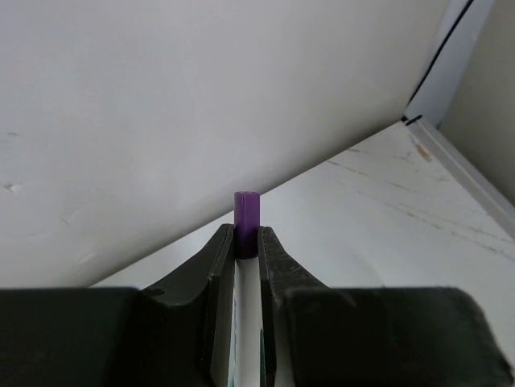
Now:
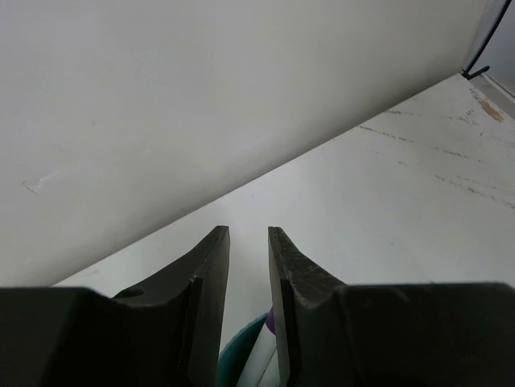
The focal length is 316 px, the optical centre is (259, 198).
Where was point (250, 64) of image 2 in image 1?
[253, 120]
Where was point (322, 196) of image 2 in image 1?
[300, 218]
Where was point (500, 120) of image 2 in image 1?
[430, 160]
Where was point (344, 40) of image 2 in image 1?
[321, 101]
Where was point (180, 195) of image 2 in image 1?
[182, 218]
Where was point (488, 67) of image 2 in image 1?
[421, 115]
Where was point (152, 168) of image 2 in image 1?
[164, 198]
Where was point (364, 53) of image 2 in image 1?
[334, 108]
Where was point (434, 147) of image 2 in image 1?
[383, 180]
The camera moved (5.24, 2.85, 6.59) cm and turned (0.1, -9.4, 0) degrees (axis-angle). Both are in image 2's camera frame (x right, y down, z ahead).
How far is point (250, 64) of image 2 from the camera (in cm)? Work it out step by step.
In image 1: (253, 120)
Lens distortion: small
With the camera's turn undone = (253, 120) rotated by (-0.1, 9.4, 0) degrees = (305, 120)
Shift in y = 120 - 64 = 56 px
Pixels from centre = 120 - 198 = -78 px
Depth = (focal length · move down - pixels from centre · move ahead) / shift = (316 · 2.85 - (-78) · 6.59) / 56 = (900.6 - (-514.02)) / 56 = 1414.62 / 56 = 25.3 cm
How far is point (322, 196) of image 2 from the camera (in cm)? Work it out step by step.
In image 1: (300, 218)
Lens distortion: small
With the camera's turn undone = (300, 218) rotated by (-0.1, 9.4, 0) degrees = (354, 219)
Shift in x = 354 - 322 = 32 px
Pixels from centre = 354 - 259 = 95 px
Depth = (focal length · move right - pixels from centre · move ahead) / shift = (316 · 5.24 - 95 · 6.59) / 32 = (1655.84 - 626.05) / 32 = 1029.79 / 32 = 32.2 cm
